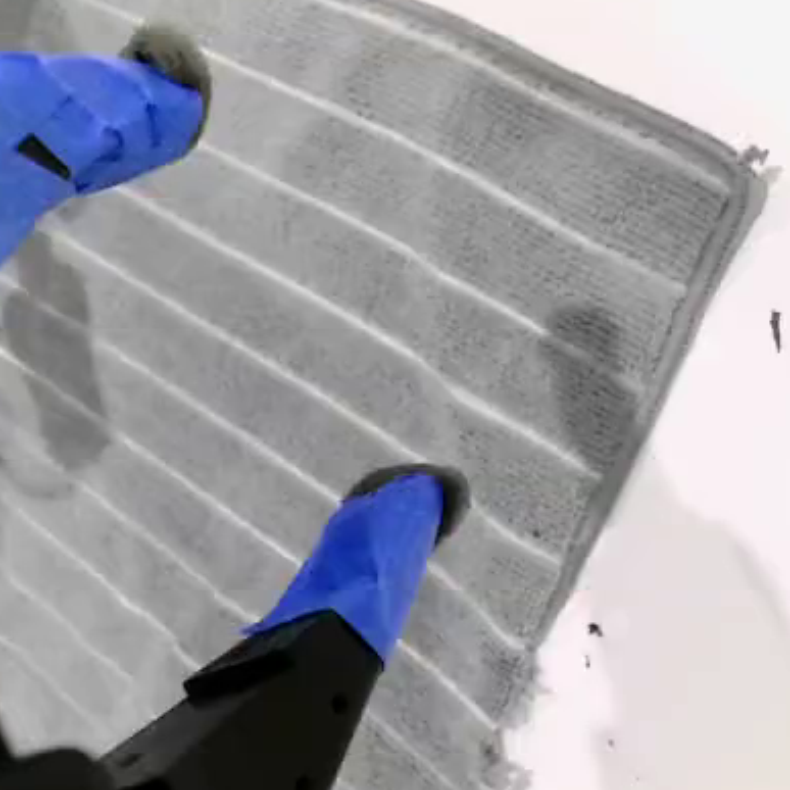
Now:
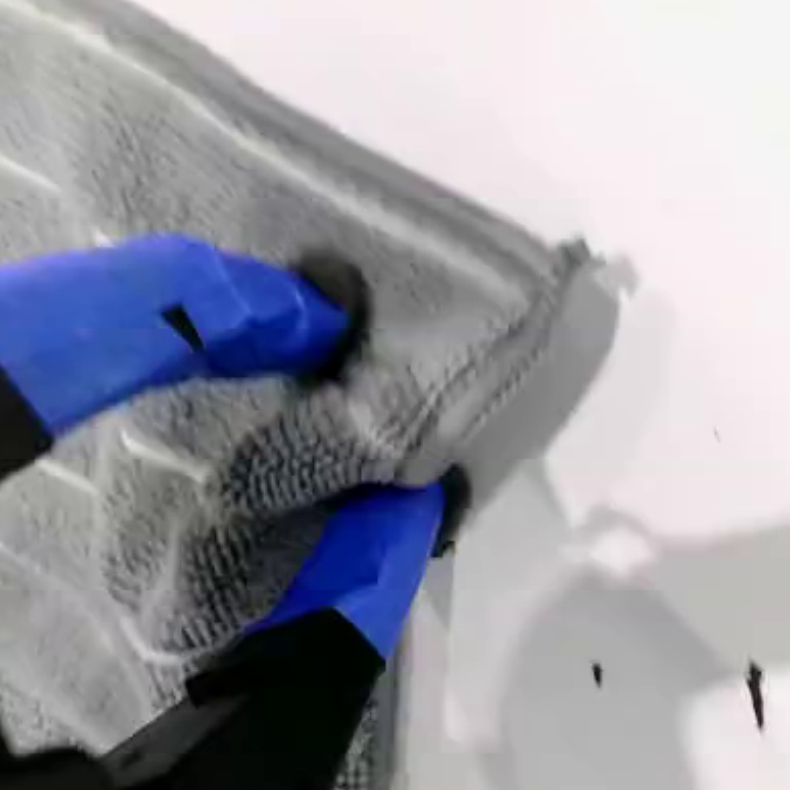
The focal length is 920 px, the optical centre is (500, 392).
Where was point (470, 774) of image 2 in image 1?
[633, 529]
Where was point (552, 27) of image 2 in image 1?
[730, 41]
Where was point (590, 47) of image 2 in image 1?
[750, 49]
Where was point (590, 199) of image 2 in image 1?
[745, 127]
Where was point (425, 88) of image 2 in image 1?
[655, 77]
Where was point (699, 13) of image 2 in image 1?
out of view
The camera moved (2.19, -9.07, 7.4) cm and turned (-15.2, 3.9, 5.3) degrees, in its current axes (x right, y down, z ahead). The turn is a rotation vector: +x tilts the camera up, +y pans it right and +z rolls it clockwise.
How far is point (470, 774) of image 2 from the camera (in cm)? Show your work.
Match in image 1: (633, 529)
Lens distortion: small
With the camera's turn undone = (633, 529) rotated by (15.2, -3.9, -5.3) degrees = (570, 274)
Disparity in y = 274 − 774 = -500 px
Pixels from centre = 274 − 392 = -118 px
Depth = (focal length × move down − pixels from centre × move ahead) ÷ disparity = (920 × (-9.07) − (-118) × 7.4) ÷ (-500) = (-8344.4 − (-873.2)) ÷ (-500) = -7471.2 ÷ (-500) = 14.9 cm
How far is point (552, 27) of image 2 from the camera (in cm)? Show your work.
Match in image 1: (730, 41)
Lens distortion: small
With the camera's turn undone = (730, 41) rotated by (15.2, -3.9, -5.3) degrees = (645, -291)
Disparity in y = -291 − 27 = -318 px
Pixels from centre = -291 − 392 = -683 px
Depth = (focal length × move down − pixels from centre × move ahead) ÷ disparity = (920 × (-9.07) − (-683) × 7.4) ÷ (-318) = (-8344.4 − (-5054.2)) ÷ (-318) = -3290.2 ÷ (-318) = 10.3 cm
